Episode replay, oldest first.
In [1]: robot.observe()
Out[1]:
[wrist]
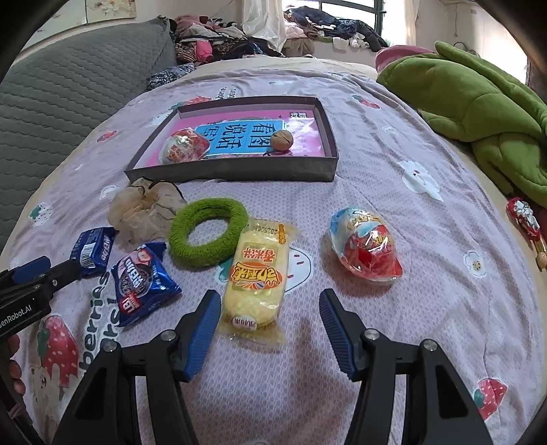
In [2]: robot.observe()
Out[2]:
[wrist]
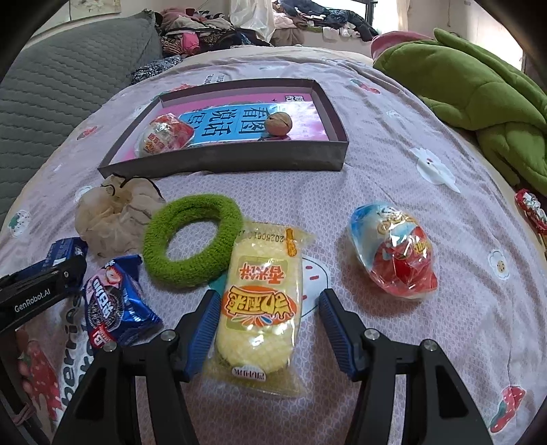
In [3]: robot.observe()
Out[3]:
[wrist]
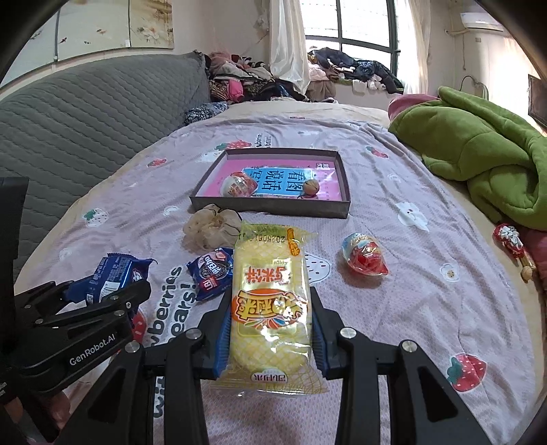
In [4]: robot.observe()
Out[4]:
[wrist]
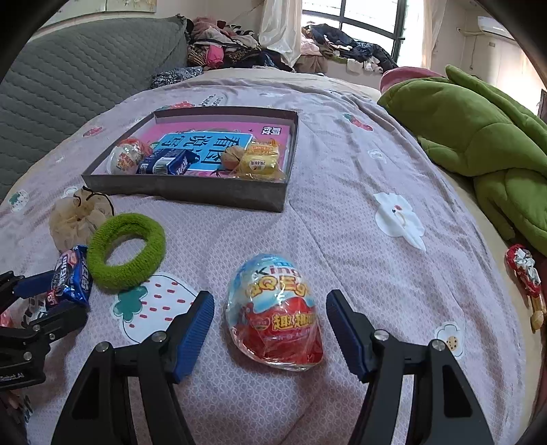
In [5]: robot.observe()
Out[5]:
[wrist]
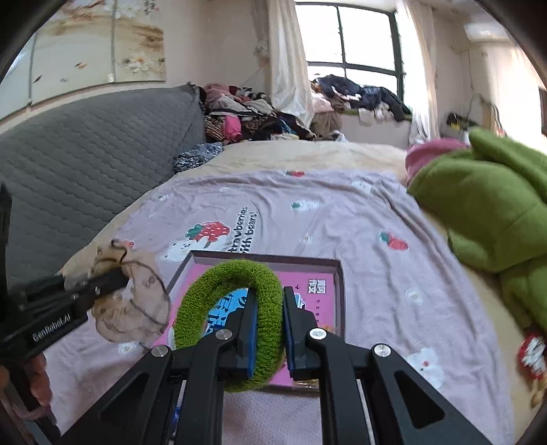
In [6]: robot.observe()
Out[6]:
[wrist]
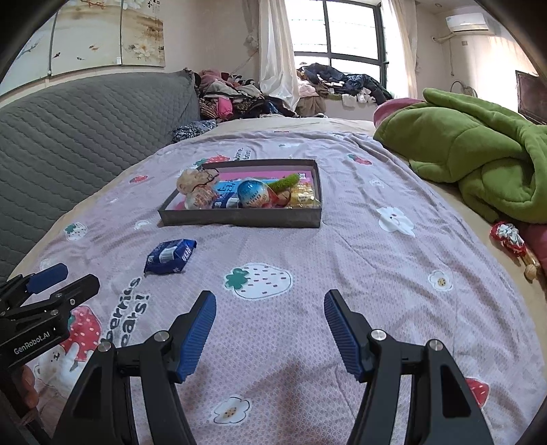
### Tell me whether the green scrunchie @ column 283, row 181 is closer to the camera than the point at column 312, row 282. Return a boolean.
false

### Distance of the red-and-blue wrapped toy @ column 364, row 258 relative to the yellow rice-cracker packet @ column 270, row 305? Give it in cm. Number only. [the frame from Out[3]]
17.5

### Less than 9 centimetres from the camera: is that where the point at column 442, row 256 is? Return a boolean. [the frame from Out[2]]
false

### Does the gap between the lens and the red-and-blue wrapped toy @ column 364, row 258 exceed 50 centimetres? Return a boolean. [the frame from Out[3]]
false

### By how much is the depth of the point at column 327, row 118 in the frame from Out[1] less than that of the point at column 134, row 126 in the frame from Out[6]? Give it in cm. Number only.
53.5

